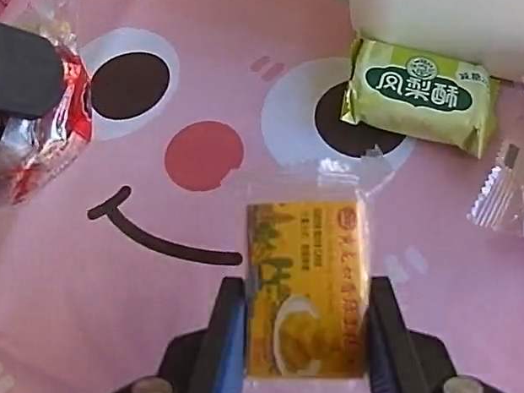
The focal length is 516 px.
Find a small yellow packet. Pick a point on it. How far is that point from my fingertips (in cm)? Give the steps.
Where the fingertips would meet: pixel (310, 299), depth: about 12.9 cm
Small yellow packet: pixel (303, 303), depth: about 11.0 cm
Forward = object depth - fingertip depth = 11.0 - 12.9 = -1.9 cm
Right of the fingertips: about -0.2 cm
Down from the fingertips: about -0.4 cm
Total distance = sqrt(forward^2 + right^2 + down^2) = sqrt((-1.9)^2 + (-0.2)^2 + (-0.4)^2) = 2.0 cm
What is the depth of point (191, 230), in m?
0.198
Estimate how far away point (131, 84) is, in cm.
23.7
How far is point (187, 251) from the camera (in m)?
0.194
